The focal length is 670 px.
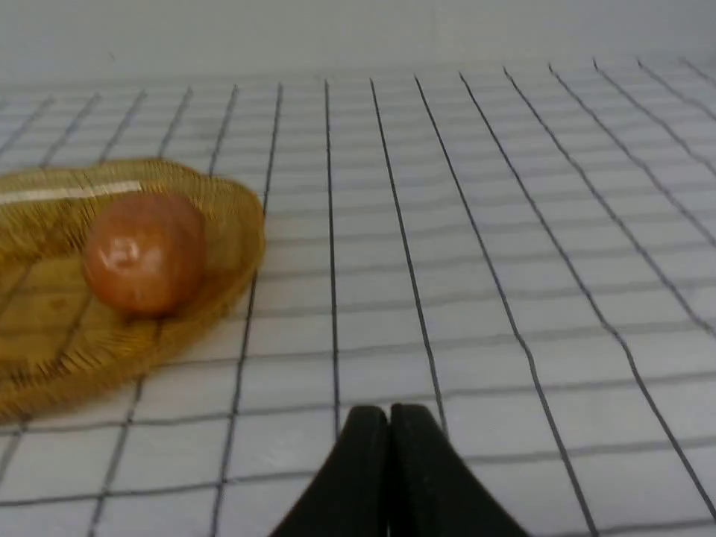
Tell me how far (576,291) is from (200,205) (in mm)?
246

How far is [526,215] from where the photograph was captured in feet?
1.502

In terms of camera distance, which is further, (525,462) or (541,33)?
(541,33)

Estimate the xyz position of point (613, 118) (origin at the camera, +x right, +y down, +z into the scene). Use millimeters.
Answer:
(222, -130, 590)

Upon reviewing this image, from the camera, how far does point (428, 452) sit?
0.313 feet

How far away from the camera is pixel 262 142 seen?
1.912ft

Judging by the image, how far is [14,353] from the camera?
361mm

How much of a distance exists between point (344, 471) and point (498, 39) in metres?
0.686

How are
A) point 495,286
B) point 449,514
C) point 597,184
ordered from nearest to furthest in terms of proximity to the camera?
point 449,514 < point 495,286 < point 597,184

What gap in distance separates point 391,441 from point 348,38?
658 mm

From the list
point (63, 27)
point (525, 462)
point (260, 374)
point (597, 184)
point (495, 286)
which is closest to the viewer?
point (525, 462)

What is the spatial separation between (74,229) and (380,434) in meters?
0.413

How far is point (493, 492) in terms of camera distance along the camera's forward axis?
0.269 metres

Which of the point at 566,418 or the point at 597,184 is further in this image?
the point at 597,184

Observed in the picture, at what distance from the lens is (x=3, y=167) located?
1.870 ft

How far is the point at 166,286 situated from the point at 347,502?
0.290 m

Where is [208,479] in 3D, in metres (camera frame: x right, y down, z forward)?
(-0.062, 0.088, 0.281)

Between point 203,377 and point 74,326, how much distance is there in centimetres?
9.5

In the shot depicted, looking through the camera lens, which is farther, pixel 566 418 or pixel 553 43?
pixel 553 43

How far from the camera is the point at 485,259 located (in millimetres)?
413

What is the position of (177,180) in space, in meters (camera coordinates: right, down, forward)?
(-0.122, -0.060, 0.463)

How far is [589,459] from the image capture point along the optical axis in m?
0.280

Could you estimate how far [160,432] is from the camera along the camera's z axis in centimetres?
30.6
